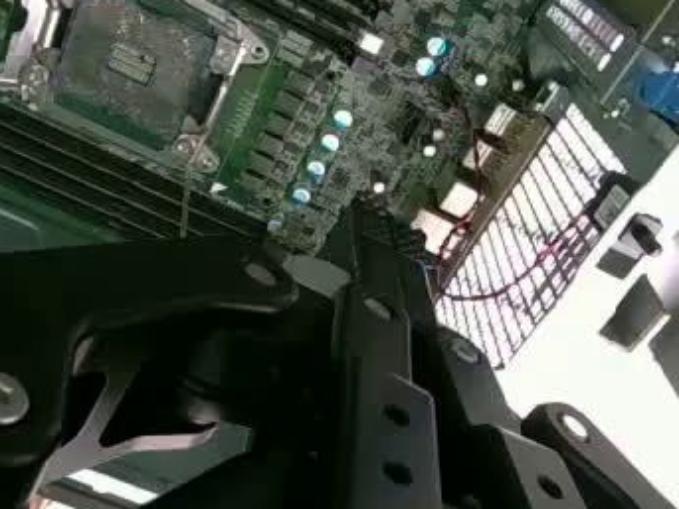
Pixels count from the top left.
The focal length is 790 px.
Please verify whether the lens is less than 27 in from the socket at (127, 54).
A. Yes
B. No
A. Yes

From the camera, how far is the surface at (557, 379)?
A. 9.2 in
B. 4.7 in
A. 9.2 in

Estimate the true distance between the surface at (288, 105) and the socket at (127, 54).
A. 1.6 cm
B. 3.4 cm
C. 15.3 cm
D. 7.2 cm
D. 7.2 cm

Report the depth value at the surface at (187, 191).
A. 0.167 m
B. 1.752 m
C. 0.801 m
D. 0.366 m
D. 0.366 m

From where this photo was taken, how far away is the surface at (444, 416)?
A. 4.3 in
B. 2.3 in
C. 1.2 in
A. 4.3 in

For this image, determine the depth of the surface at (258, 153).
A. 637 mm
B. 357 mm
B. 357 mm

